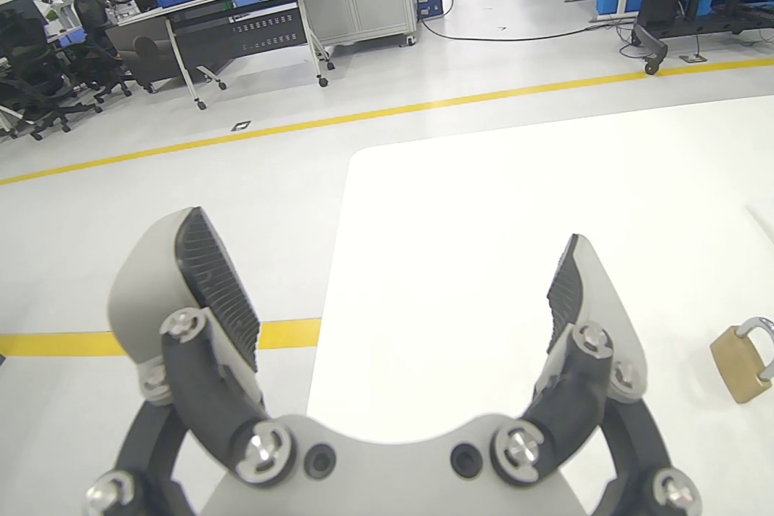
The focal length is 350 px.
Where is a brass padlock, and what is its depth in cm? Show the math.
Position in the image: (740, 363)
Edge pixels: (735, 325), (770, 386)
Apparent span = √((770 − 735)² + (386 − 325)²) = 70 px
True span ≈ 4.3 cm
Depth = focal length × true span / apparent span = 350 × 4.3 / 70 = 21.5 cm
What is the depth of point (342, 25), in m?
2.659
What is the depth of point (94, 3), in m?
2.683
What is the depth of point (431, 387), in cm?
27.5
